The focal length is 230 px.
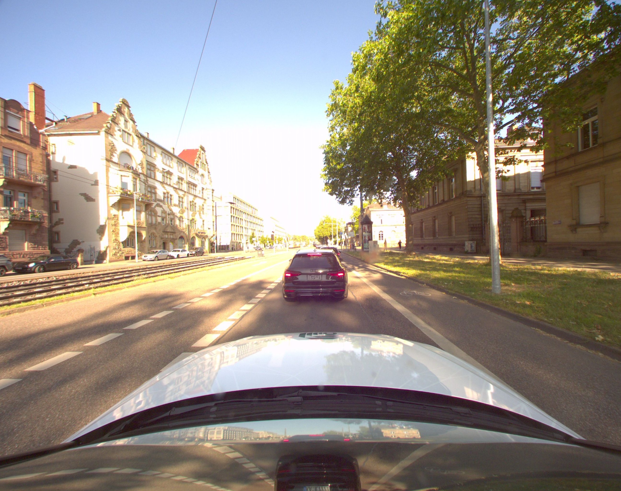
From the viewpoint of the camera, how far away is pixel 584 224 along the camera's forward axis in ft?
39.5

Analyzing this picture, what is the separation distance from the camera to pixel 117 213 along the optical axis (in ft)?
98.7

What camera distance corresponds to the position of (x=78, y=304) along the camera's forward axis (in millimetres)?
6178

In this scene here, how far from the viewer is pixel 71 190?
93.9ft

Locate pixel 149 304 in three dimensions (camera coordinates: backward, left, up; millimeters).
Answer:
(-6177, 4389, -1579)

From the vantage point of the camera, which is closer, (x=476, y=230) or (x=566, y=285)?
(x=566, y=285)

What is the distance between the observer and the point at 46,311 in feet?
18.1

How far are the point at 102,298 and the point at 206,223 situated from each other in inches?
2020

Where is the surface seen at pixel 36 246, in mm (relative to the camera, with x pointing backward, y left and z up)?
(-21466, 25760, -211)

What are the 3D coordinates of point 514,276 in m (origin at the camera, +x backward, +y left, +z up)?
(-7.95, -6.85, -1.08)

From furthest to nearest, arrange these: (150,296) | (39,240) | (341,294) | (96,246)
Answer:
(96,246) > (39,240) > (150,296) > (341,294)

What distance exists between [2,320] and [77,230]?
32980mm

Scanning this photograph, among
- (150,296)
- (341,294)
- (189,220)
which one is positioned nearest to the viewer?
(341,294)

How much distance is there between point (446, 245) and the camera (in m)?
25.3

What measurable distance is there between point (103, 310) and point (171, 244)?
41963 mm

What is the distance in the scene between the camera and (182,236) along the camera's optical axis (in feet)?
147

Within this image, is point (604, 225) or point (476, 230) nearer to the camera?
point (604, 225)

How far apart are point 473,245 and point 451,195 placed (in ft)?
21.7

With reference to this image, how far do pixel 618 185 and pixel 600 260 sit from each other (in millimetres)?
3496

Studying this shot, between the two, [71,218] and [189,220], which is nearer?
[71,218]

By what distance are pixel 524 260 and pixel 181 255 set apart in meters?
40.7

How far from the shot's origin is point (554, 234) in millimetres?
13699

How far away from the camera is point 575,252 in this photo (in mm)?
12613
